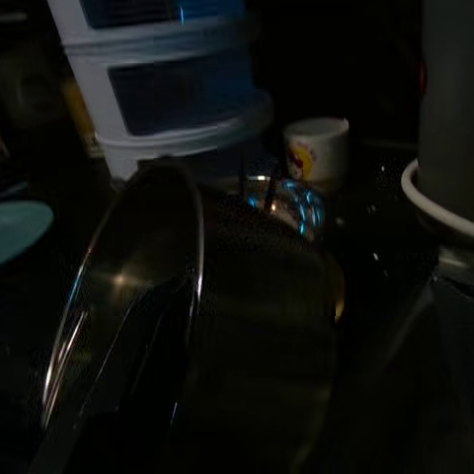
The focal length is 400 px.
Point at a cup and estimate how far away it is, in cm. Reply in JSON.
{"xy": [316, 142], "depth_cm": 47.5}
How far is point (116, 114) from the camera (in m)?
0.424
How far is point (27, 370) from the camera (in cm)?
31.9
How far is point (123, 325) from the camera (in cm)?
8.1
